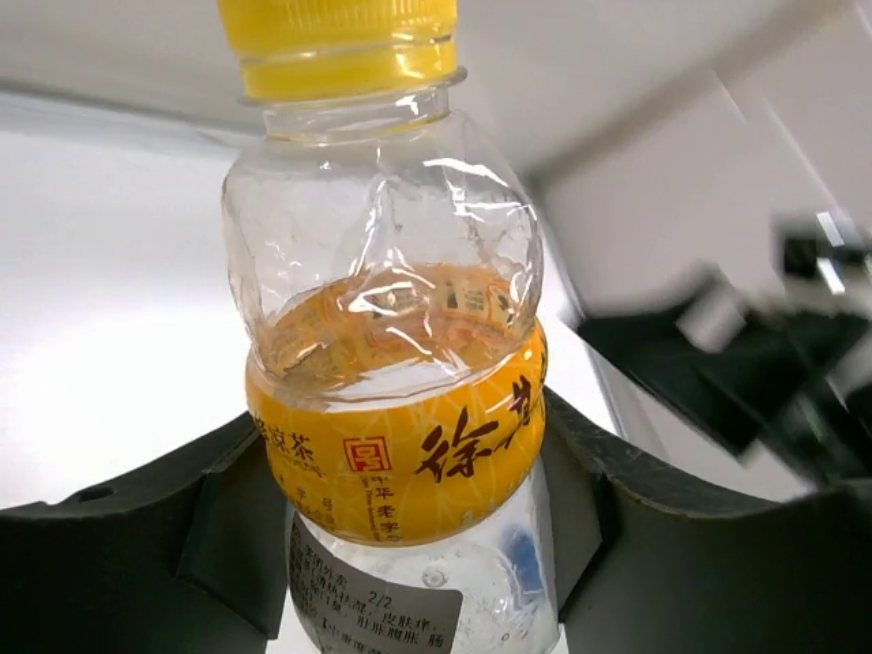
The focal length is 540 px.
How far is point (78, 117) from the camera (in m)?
0.46
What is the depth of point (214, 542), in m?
0.09
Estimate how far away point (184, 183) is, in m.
0.50
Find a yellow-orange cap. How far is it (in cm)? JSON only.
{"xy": [301, 48], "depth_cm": 7.9}
